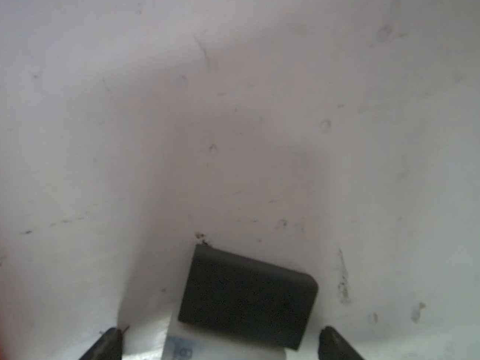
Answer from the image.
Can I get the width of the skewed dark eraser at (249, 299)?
Best guess: 2.7 cm.
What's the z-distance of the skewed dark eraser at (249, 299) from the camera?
Approximately 8.9 cm.
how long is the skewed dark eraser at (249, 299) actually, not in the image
About 4.6 cm.
